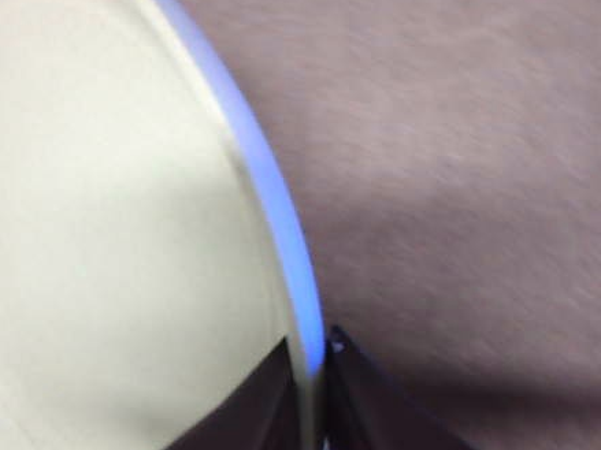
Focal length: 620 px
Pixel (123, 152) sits 150 millimetres from the camera.
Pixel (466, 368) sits 228 millimetres from the camera.
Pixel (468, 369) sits 228 millimetres from the camera.
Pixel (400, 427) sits 88 millimetres from the camera.
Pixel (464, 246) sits 236 millimetres from the camera.
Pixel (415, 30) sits 261 millimetres from the camera.
